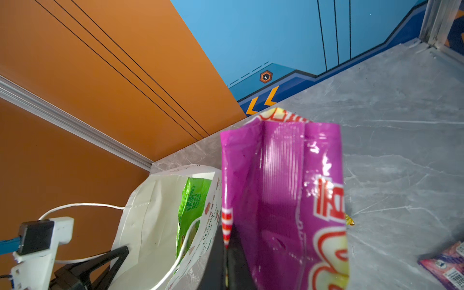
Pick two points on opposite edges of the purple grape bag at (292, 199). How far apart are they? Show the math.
Real size ~ 5.5 cm
Edge pixels: (222, 204), (343, 196)
Size in pixels = sqrt((343 - 222)**2 + (204 - 196)**2) = 121 px
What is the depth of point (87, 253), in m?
0.60
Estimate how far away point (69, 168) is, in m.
0.63
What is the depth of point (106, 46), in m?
0.48
